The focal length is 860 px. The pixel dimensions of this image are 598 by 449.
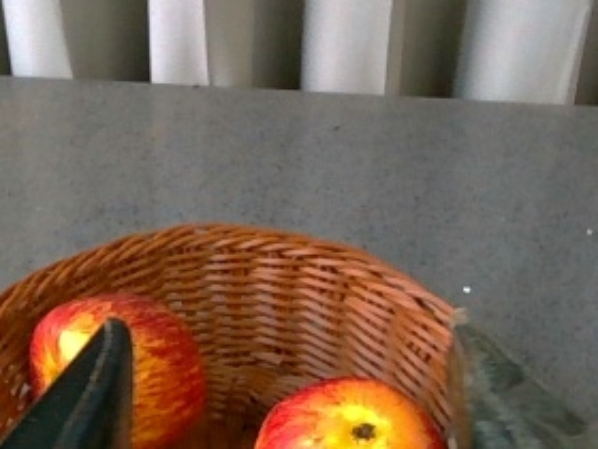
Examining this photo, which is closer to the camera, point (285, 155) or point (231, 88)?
point (285, 155)

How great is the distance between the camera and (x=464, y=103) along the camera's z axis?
68.2 cm

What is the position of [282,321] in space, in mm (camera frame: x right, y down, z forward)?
(-8, 45, 405)

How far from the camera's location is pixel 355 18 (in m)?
0.647

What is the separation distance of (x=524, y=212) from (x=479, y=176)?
47 millimetres

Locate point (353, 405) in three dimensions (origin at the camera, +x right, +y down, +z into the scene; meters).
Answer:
(0.018, 0.063, 0.306)

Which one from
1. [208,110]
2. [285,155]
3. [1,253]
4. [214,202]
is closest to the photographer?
[1,253]

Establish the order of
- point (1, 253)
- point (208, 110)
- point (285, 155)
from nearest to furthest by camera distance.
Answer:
point (1, 253) < point (285, 155) < point (208, 110)

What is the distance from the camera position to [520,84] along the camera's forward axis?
68.3 centimetres

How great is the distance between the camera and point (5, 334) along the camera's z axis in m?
0.354

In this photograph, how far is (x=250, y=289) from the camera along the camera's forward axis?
40.2 centimetres

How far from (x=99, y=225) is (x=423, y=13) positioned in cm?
31.6

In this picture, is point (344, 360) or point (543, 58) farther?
point (543, 58)

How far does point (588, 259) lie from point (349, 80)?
0.243 metres

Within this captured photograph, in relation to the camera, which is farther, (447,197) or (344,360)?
(447,197)

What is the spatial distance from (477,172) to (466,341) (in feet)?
1.679

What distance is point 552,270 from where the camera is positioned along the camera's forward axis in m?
0.516

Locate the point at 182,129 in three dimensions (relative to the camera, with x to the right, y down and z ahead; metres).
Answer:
(-0.087, -0.071, 0.626)

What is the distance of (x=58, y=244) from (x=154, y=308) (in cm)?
19.0

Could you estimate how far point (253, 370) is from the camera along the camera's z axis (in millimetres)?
408

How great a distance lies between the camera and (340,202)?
558 millimetres

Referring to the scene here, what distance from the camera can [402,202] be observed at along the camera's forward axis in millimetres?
563

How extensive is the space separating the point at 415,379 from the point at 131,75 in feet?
1.468
